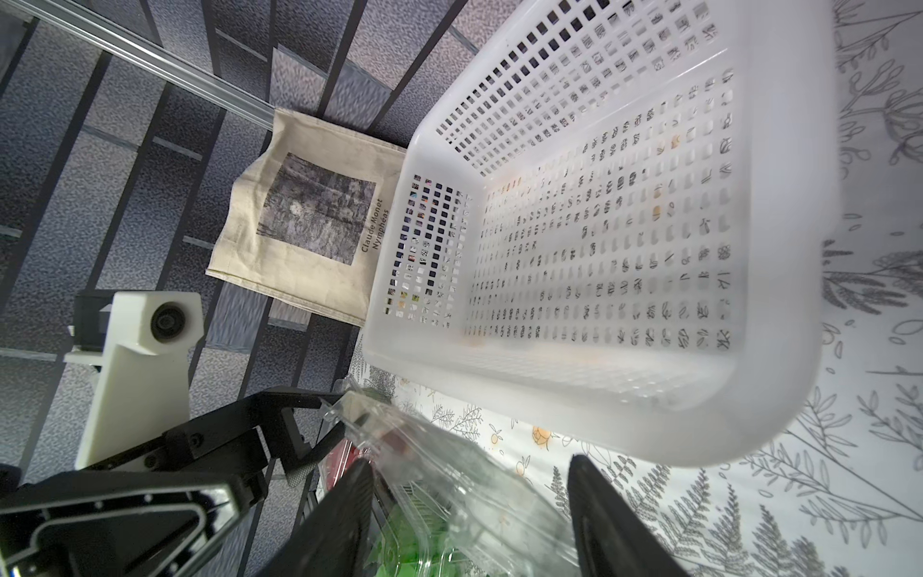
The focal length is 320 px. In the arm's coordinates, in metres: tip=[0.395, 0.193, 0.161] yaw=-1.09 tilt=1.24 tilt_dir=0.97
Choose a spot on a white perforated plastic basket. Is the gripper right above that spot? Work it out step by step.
White perforated plastic basket: at (597, 289)
Going straight down, the gripper lands at: (693, 484)
Offset right in the image ≈ -0.026 m
Offset up in the image ≈ 0.121 m
Image right, in the arm's axes = (cos(yaw), sin(yaw)) = (cos(-1.09), sin(-1.09)) = (0.462, -0.887)
Image up, in the arm's axes = (-sin(yaw), cos(yaw)) = (0.887, 0.462)
Move = offset right · image right + offset up · image up = -0.026 · (0.462, -0.887) + 0.121 · (0.887, 0.462) = (0.095, 0.079) m
Target = tip + move = (0.395, 0.193) + (0.095, 0.079) = (0.490, 0.272) m
Length of the move = √(0.095² + 0.079²) = 0.124 m
Lined up (within 0.02 m)? 0.124 ≥ 0.02, so no
